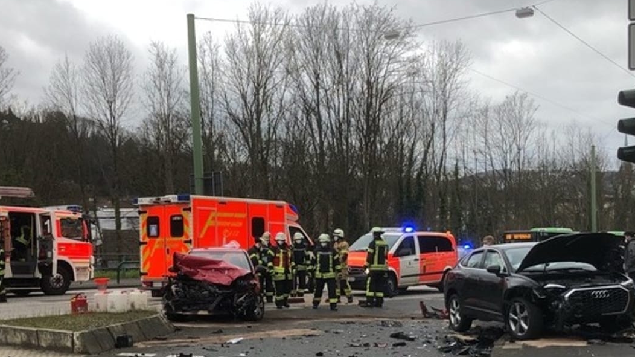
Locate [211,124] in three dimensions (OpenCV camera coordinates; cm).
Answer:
(-611, -314, 4311)

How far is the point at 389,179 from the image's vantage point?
153 ft

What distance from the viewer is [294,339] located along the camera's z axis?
12.4 meters

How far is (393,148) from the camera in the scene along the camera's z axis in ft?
155

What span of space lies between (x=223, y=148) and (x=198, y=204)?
914 inches

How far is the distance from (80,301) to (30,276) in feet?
37.4

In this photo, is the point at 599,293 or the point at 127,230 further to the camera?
the point at 127,230

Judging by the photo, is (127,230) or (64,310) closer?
(64,310)

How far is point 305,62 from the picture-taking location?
42471mm

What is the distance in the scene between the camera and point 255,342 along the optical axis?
12.0 meters

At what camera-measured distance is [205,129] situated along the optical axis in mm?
43488

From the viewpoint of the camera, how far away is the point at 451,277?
13.9 m

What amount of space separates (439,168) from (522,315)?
4385cm

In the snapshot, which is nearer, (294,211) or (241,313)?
(241,313)

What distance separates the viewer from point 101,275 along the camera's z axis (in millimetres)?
35208

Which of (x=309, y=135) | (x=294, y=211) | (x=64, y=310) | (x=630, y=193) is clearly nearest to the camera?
(x=64, y=310)

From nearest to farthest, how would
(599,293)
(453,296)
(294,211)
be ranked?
(599,293) → (453,296) → (294,211)

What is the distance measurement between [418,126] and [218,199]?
31.0 m

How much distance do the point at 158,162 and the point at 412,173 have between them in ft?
54.6

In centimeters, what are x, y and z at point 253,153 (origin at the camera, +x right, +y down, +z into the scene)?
(-364, -140, 4237)

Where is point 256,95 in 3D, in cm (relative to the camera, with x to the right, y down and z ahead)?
(-337, -463, 4154)

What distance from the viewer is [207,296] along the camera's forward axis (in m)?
14.6

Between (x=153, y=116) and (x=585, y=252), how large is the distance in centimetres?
3779
